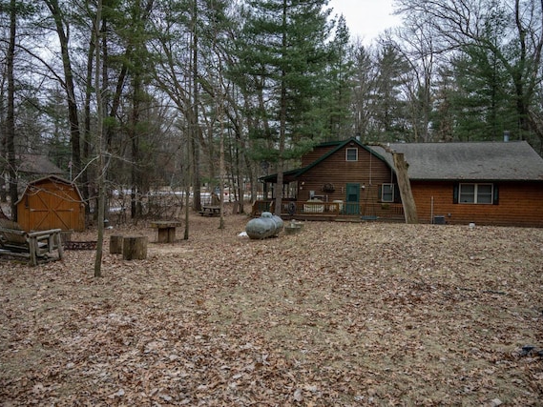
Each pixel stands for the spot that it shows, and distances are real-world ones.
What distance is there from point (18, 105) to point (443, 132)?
33085mm

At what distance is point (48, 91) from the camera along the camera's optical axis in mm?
16804

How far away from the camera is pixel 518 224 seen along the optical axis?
19331 mm

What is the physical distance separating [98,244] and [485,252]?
401 inches

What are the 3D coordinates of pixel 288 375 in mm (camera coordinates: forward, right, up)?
(4665, 219, -2182)

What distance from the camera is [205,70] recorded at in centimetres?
2225

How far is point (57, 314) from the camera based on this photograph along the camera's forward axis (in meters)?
6.45

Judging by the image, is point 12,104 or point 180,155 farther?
point 180,155

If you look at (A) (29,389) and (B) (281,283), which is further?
(B) (281,283)

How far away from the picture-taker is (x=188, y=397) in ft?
13.6

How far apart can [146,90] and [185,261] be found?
54.8 feet

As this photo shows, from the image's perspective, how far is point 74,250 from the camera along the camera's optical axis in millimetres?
12537

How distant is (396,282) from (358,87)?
105 feet

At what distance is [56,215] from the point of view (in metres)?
17.2

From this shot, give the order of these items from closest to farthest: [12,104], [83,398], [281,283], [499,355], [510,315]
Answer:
[83,398], [499,355], [510,315], [281,283], [12,104]

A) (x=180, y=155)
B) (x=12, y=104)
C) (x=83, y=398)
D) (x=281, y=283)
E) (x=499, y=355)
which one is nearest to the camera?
(x=83, y=398)

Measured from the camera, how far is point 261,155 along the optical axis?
2017 cm

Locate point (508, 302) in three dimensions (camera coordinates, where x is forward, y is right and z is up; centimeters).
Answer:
(723, 465, -195)

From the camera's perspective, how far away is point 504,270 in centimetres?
898

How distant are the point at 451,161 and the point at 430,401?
19638 mm

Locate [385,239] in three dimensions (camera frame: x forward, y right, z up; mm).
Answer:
(12132, 3750, -1196)

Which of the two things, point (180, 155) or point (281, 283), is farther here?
point (180, 155)

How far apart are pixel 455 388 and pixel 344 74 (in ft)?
101
